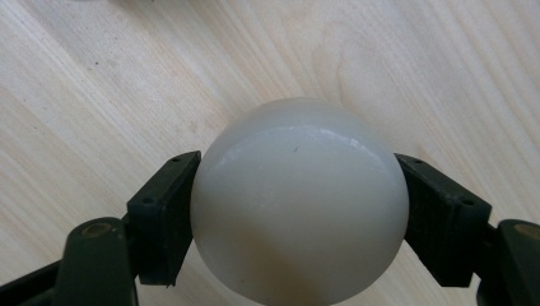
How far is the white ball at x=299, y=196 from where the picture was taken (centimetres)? 7.3
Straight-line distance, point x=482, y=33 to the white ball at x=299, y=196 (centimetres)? 14.0
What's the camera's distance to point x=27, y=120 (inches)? 5.8
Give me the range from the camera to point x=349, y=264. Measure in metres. 0.078
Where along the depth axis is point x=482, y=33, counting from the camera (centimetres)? 13.9
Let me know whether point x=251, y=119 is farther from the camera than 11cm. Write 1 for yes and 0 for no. 0
